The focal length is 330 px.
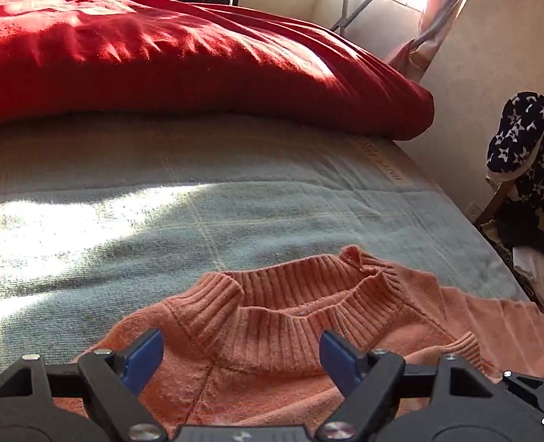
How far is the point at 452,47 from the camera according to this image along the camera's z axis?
1.39m

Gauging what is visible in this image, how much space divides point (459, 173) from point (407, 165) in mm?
1063

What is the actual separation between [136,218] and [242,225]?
0.288 feet

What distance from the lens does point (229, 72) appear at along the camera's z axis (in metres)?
0.38

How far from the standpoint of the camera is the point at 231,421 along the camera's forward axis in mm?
147

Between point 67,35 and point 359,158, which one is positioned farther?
point 359,158

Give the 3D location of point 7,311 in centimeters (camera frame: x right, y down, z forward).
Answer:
(-15.4, 4.9, 14.2)

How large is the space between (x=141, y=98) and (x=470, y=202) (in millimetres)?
1564

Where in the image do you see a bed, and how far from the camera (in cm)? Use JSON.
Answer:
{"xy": [289, 205], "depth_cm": 32.6}

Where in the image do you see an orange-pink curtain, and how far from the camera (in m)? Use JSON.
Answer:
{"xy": [440, 16], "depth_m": 1.364}

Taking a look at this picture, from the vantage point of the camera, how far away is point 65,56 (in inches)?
9.85

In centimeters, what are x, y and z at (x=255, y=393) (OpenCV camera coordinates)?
(-0.8, 9.5, 16.6)

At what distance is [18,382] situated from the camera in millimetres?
62

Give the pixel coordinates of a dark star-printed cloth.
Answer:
[524, 134]

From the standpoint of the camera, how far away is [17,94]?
0.23 meters

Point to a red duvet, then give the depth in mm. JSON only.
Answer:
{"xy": [139, 60], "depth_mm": 299}

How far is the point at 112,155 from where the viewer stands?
285 mm

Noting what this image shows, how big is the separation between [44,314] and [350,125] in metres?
0.56

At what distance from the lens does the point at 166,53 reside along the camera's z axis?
31.9 centimetres

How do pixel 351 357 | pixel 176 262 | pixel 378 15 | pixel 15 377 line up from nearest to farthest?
pixel 15 377
pixel 351 357
pixel 176 262
pixel 378 15

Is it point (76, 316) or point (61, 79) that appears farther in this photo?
point (61, 79)
